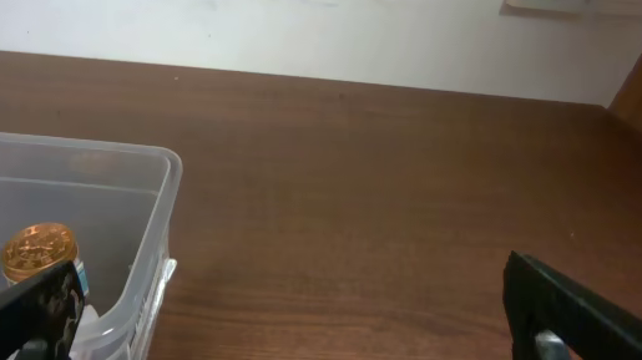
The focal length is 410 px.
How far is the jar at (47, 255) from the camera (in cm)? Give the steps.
Physical span ≈ 4.4 cm
Endpoints: (3, 249), (81, 260)
Apparent span = sqrt((81 - 3)^2 + (260 - 249)^2) = 79 px
Distance = focal length * physical span / apparent span = 410 * 4.4 / 79 = 22.8 cm
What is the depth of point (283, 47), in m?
0.604
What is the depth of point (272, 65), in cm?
61.8
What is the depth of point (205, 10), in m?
0.575
